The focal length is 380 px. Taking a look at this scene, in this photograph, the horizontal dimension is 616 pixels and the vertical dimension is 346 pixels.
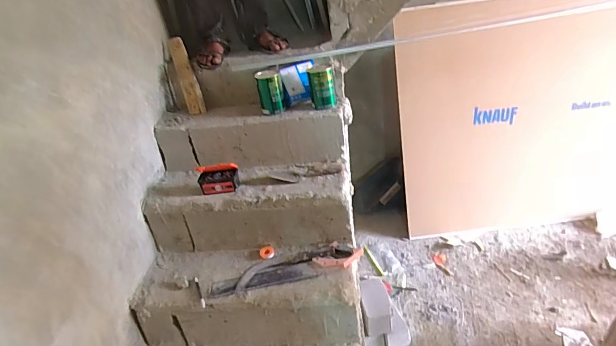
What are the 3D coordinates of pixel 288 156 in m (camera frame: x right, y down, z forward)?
(-0.079, -0.067, 1.529)

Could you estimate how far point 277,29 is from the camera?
84.53 inches

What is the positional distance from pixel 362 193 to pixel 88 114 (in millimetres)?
1756

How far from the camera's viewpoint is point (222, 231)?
1411 mm

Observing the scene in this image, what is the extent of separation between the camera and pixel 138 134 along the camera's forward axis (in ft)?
4.59

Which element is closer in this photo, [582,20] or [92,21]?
[92,21]

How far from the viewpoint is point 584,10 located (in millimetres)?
1821

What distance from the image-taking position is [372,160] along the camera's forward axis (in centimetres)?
266.9

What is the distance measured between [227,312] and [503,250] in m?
1.47

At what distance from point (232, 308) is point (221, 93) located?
2.913 ft

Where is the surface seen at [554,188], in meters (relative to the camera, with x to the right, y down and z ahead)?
(1.385, 0.088, 2.135)

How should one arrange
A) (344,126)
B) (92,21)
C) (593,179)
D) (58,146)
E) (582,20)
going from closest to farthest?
(58,146), (92,21), (344,126), (582,20), (593,179)

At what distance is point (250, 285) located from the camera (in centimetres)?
127.9

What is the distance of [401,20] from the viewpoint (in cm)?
188.9

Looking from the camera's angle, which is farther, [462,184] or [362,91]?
[362,91]

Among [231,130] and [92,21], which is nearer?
[92,21]

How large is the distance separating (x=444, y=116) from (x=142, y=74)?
59.37 inches

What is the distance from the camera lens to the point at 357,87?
2495 mm

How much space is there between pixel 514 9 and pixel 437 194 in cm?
102.0

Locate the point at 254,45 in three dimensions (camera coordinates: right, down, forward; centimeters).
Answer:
(-23.8, -56.8, 168.6)

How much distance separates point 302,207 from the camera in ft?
4.35

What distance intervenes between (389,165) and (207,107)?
1250 millimetres

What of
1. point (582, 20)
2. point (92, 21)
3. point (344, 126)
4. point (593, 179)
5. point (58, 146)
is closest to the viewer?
point (58, 146)
